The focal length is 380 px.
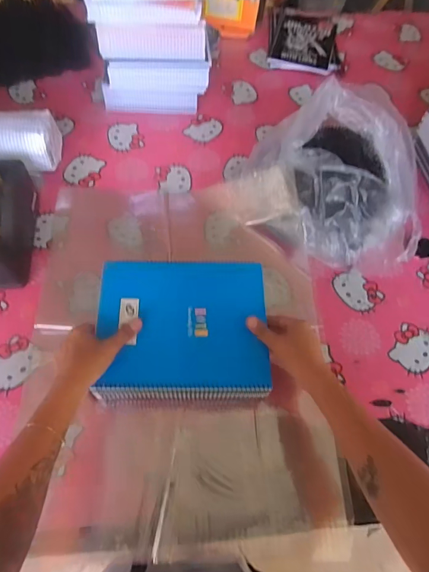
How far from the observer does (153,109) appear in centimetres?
86.6

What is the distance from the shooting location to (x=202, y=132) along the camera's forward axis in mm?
854

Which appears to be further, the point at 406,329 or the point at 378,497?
the point at 406,329

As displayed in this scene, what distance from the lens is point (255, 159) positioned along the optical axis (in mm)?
719

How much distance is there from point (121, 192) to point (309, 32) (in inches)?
27.58

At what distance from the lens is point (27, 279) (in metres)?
0.629

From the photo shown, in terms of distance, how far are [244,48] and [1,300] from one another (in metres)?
0.879

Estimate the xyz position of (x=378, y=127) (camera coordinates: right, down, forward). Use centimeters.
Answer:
(28.1, -27.1, 68.1)

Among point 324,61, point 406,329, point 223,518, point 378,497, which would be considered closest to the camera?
point 378,497

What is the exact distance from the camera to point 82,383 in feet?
1.464

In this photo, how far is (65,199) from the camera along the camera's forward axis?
74.1 centimetres

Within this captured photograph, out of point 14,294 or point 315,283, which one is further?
point 315,283

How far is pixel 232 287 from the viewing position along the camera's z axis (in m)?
0.612

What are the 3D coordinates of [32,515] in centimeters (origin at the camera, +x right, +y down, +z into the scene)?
(-18.2, 23.0, 35.9)

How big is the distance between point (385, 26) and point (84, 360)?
1.247 meters

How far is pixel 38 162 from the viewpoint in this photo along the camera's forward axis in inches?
27.36

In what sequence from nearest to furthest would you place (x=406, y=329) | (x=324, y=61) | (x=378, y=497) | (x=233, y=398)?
1. (x=378, y=497)
2. (x=233, y=398)
3. (x=406, y=329)
4. (x=324, y=61)

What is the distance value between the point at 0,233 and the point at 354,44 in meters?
1.039

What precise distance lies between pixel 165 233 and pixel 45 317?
257 millimetres

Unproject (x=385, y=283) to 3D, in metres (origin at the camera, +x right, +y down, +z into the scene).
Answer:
(0.307, -0.003, 0.698)

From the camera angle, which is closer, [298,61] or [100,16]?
[100,16]

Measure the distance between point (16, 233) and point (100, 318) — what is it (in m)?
0.214

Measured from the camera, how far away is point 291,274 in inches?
26.97
